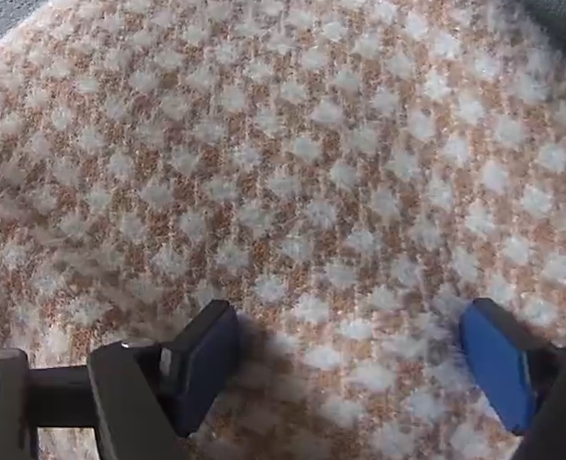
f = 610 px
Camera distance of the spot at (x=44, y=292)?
Roughly 0.138 m.

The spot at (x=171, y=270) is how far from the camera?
Roughly 0.146 m.

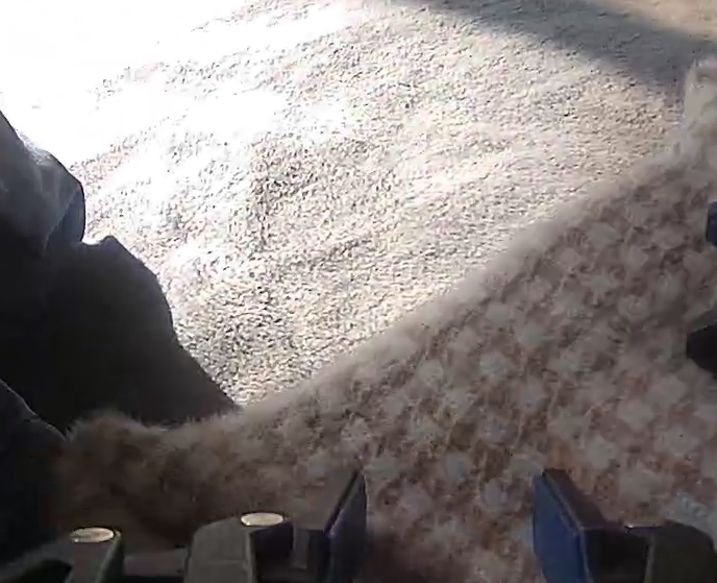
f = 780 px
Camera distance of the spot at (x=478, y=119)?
Roughly 0.351 m.

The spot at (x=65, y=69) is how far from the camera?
Roughly 0.445 m.

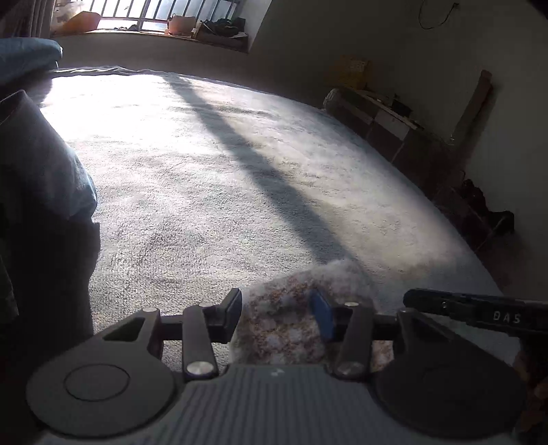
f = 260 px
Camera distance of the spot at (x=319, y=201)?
Roughly 0.422 m.

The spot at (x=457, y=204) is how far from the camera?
Roughly 1.318 m.

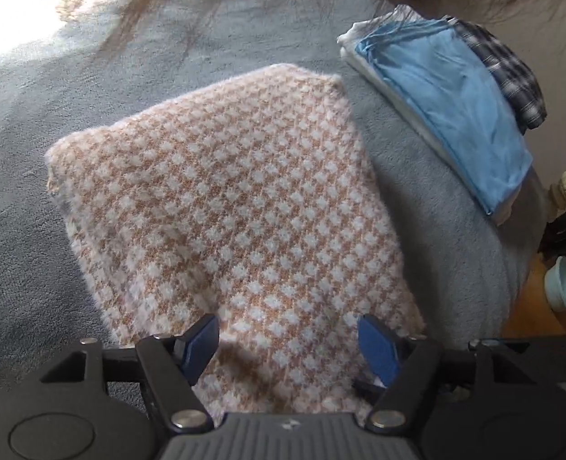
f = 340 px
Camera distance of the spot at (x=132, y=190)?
Roughly 0.160 m.

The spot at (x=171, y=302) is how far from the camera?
Roughly 0.146 m.

